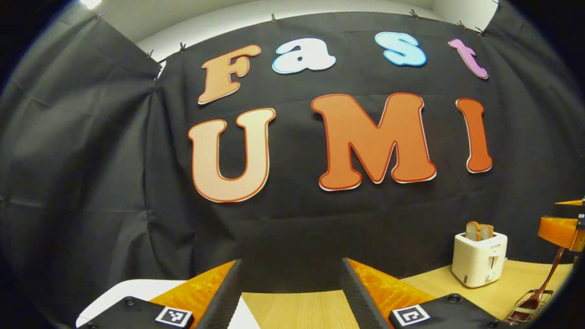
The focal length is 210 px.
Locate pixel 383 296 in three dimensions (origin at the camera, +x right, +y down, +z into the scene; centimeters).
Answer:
(5.1, 8.1, 8.3)

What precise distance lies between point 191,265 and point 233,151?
0.46 metres

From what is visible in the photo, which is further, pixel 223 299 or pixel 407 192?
pixel 407 192

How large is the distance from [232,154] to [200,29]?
910 mm

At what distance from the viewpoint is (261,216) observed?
0.55 metres

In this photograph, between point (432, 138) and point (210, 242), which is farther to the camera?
point (210, 242)

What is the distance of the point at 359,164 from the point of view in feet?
1.75

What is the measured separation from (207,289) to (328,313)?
1.503 ft

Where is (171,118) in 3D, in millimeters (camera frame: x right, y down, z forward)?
(-435, -194, 633)

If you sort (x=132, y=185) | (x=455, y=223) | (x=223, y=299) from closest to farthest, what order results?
1. (x=223, y=299)
2. (x=455, y=223)
3. (x=132, y=185)

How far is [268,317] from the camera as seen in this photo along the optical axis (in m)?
0.38

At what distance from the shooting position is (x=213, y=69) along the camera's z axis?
0.71m

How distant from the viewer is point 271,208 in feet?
1.81

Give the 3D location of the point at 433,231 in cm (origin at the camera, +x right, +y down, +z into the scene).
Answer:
(41.0, 21.2, 46.2)

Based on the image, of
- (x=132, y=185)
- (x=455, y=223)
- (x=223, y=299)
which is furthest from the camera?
(x=132, y=185)

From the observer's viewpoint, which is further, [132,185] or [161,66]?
[161,66]

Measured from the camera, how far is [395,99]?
21.57 inches

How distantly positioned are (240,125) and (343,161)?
1.097 ft

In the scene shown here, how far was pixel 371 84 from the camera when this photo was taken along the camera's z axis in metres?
0.58

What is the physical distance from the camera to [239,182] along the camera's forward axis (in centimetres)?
57.5

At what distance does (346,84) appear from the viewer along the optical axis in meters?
0.60

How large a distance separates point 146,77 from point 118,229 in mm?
777

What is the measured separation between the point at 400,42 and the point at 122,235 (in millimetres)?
1301
